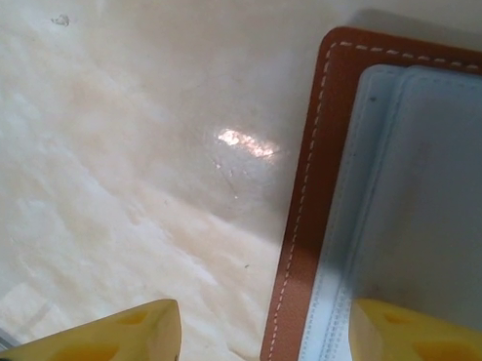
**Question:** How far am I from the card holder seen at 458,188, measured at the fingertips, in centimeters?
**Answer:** 5.3 cm

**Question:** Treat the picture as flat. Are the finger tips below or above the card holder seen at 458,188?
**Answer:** below

